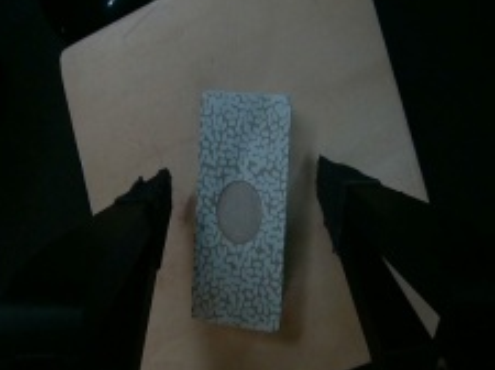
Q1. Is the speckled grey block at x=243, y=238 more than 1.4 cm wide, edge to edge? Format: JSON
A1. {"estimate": true}

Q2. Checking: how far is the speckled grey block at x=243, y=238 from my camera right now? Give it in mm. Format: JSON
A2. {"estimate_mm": 127}

